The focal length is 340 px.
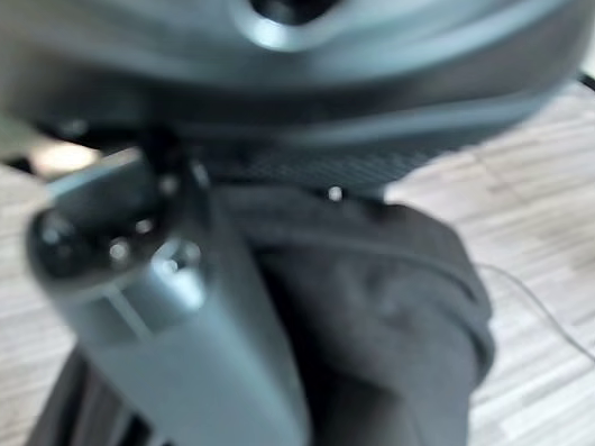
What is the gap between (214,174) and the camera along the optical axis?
0.233 ft

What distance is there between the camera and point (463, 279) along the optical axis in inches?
3.56

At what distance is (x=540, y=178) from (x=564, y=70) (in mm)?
1240

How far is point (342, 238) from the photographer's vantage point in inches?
3.12

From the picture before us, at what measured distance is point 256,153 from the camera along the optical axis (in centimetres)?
7.1

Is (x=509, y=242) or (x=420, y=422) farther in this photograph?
(x=509, y=242)

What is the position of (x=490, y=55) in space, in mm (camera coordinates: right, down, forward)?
(36, -31, 65)

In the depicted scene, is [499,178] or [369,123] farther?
[499,178]

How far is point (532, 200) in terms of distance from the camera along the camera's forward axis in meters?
1.00

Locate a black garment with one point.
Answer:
[396,326]

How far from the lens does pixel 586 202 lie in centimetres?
102.3

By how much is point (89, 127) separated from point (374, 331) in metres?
0.07

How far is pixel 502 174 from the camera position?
3.454 feet

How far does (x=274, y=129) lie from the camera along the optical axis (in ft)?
0.21

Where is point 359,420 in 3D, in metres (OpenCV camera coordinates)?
(0.014, 0.043, 0.070)

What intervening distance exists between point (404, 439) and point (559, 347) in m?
0.96

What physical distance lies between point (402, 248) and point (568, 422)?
3.024 feet

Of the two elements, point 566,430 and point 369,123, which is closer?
point 369,123
